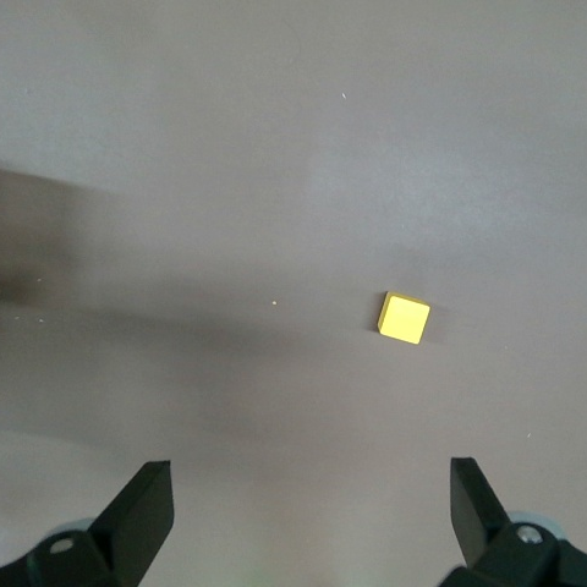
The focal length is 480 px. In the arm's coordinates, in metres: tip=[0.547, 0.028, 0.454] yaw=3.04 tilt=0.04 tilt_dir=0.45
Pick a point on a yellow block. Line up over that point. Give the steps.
Yellow block: at (404, 314)
Spot straight below the gripper: (343, 292)
Gap right in the picture ≈ 0.074 m
Gap up in the picture ≈ -0.021 m
Picture right, in the arm's axes = (cos(yaw), sin(yaw)) = (cos(3.04), sin(3.04)) = (-0.995, 0.101)
Picture up, in the arm's axes = (-sin(yaw), cos(yaw)) = (-0.101, -0.995)
Move = gap right × picture right + gap up × picture up = 0.074 × (-0.995, 0.101) + (-0.021) × (-0.101, -0.995) = (-0.072, 0.028) m
Goal = tip + move = (0.547, 0.028) + (-0.072, 0.028) = (0.475, 0.056) m
Length of the move = √((-0.072)² + 0.028²) = 0.077 m
Lined up already (within 0.02 m)? 0.077 ≥ 0.02, so no
